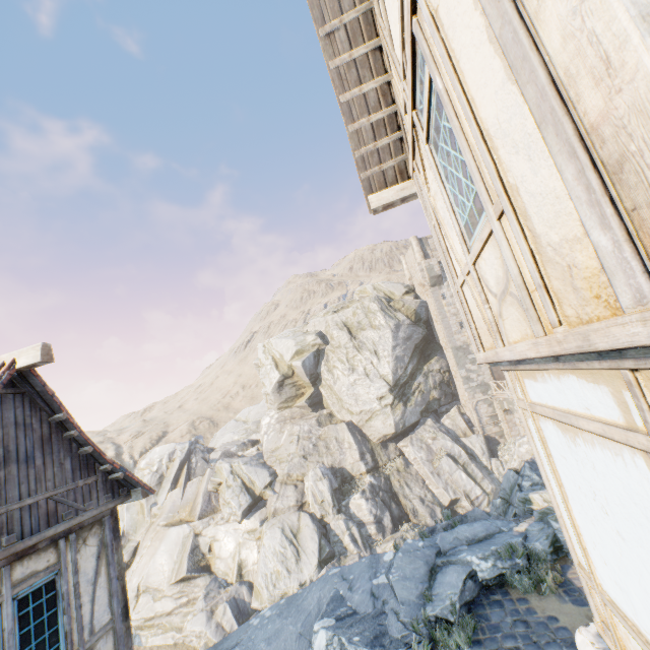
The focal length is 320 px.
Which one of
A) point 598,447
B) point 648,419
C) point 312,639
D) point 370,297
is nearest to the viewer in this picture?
point 648,419

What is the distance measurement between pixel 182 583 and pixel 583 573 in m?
28.4

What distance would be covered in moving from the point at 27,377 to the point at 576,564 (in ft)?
27.2

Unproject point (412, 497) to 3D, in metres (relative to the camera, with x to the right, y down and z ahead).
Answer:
(7.28, 14.26, 26.92)

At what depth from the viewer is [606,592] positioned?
9.91ft

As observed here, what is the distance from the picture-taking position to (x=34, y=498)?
17.4ft

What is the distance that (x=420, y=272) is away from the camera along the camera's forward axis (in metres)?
34.2

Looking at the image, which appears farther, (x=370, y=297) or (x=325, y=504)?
(x=370, y=297)

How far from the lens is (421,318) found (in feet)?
115

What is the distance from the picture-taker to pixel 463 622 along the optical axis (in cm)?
514

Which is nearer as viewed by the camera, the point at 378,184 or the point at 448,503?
the point at 378,184

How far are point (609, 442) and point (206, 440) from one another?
166ft

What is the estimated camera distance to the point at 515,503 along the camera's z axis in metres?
9.66

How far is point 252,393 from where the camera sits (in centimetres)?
6100

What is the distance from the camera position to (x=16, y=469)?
5.20 metres

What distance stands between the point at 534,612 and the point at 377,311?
29.9 meters

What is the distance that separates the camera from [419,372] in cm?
3281

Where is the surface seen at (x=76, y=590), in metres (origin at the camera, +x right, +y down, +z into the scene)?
(-4.32, 4.62, 5.66)

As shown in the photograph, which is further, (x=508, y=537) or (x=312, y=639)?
(x=508, y=537)

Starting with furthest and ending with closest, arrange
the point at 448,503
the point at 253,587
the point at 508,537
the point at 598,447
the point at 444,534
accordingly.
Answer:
1. the point at 448,503
2. the point at 253,587
3. the point at 444,534
4. the point at 508,537
5. the point at 598,447

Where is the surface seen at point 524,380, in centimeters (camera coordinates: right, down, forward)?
(212, 59, 346)

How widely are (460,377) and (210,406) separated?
149 feet

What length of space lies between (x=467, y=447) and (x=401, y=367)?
9.18 m
